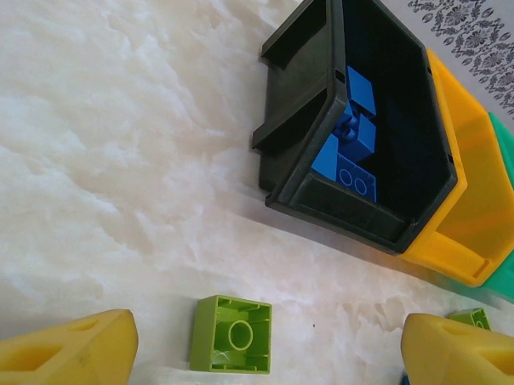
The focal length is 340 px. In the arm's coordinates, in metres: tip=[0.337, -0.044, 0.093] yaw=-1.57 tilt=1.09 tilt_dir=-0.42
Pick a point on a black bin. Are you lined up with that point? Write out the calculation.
Black bin: pixel (328, 36)
Where the gripper would land if it went straight down: (157, 347)
Offset right in the picture ≈ 0.039 m
Offset up in the picture ≈ 0.162 m
Picture right, in the arm's axes = (cos(yaw), sin(yaw)) = (cos(-1.57), sin(-1.57)) = (0.001, -1.000)
Picture up, in the arm's axes = (-sin(yaw), cos(yaw)) = (1.000, 0.001)
Move = offset right × picture right + offset up × picture up = 0.039 × (0.001, -1.000) + 0.162 × (1.000, 0.001) = (0.162, -0.039) m
New position = tip + move = (0.337, -0.044) + (0.162, -0.039) = (0.499, -0.083) m
Length of the move = √(0.162² + (-0.039)²) = 0.167 m
Lined up (within 0.02 m)? 0.167 ≥ 0.02, so no
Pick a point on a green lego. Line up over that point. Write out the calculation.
Green lego: pixel (231, 329)
Where the gripper would land if it went straight down: (157, 347)
Offset right in the picture ≈ 0.029 m
Offset up in the picture ≈ 0.010 m
Picture right, in the arm's axes = (cos(yaw), sin(yaw)) = (cos(-1.57), sin(-1.57)) = (0.001, -1.000)
Picture up, in the arm's axes = (-sin(yaw), cos(yaw)) = (1.000, 0.001)
Move = offset right × picture right + offset up × picture up = 0.029 × (0.001, -1.000) + 0.010 × (1.000, 0.001) = (0.010, -0.029) m
New position = tip + move = (0.337, -0.044) + (0.010, -0.029) = (0.347, -0.073) m
Length of the move = √(0.010² + (-0.029)²) = 0.031 m
Lined up already (within 0.02 m)? 0.031 ≥ 0.02, so no
